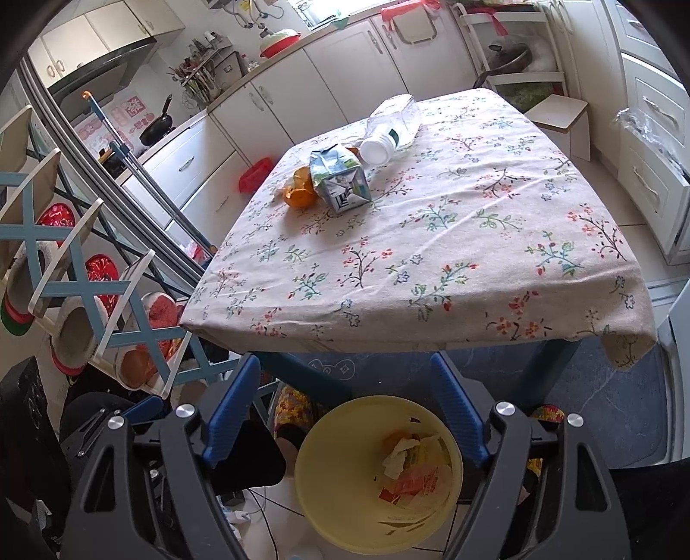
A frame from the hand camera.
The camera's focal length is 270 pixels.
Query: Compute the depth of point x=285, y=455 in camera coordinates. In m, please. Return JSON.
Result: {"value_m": 0.427}
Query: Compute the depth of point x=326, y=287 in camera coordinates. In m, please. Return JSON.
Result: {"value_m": 0.223}
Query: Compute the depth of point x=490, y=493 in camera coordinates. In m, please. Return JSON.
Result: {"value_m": 0.040}
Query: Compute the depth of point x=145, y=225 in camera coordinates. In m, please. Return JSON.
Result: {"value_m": 0.562}
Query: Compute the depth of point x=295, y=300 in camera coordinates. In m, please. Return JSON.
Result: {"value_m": 0.230}
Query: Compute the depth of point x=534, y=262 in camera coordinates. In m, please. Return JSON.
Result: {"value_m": 0.139}
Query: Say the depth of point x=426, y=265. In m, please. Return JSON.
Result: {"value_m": 0.185}
